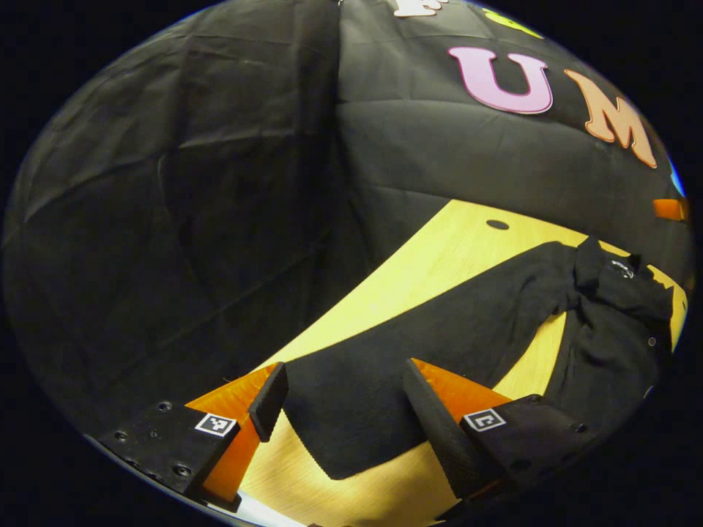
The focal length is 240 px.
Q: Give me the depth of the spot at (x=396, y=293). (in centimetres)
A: 26.4 centimetres
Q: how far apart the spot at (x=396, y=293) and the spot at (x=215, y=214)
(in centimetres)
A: 36.2 centimetres
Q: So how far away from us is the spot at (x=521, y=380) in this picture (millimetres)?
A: 137 millimetres
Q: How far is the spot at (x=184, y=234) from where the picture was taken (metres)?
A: 0.328 metres
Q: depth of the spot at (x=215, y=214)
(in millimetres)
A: 379 millimetres
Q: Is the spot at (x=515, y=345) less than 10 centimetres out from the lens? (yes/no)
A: No
